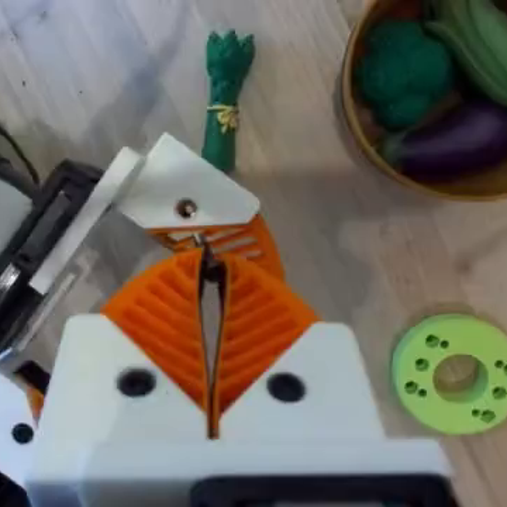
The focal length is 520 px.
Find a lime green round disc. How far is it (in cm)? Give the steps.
Location: (461, 413)
Opposite edges: (458, 314), (458, 434)
Span in the image = 434 - 314 = 120 px
Actual span ≈ 8.9 cm
Distance from the camera = focal length × actual span / span in the image = 520 × 8.9 / 120 = 38.6 cm
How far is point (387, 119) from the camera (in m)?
0.338
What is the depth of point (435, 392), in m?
0.375
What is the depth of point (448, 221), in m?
0.377
